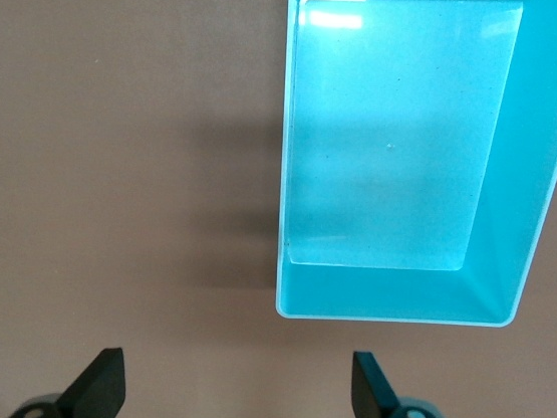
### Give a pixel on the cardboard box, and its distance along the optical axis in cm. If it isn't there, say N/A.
N/A

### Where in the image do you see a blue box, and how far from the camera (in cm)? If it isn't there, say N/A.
[405, 148], 43.5 cm

